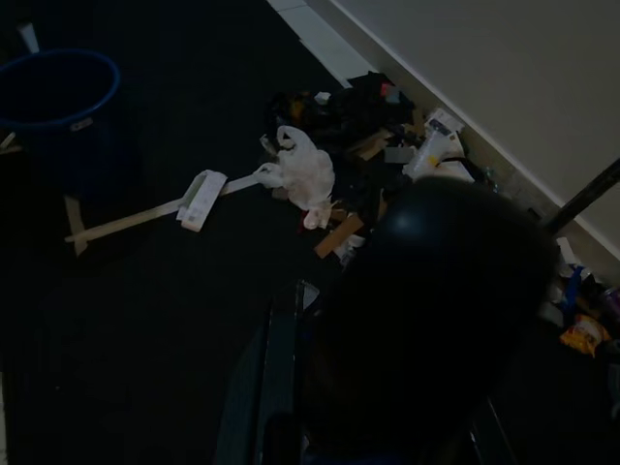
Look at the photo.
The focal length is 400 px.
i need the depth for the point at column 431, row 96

Looks like 117 centimetres.

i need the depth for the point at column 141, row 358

Looks like 76 centimetres.

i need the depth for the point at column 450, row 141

Looks like 106 centimetres.

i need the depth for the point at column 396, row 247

Looks like 8 centimetres.

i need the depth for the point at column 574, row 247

Looks like 92 centimetres.

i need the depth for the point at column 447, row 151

Looks like 104 centimetres.

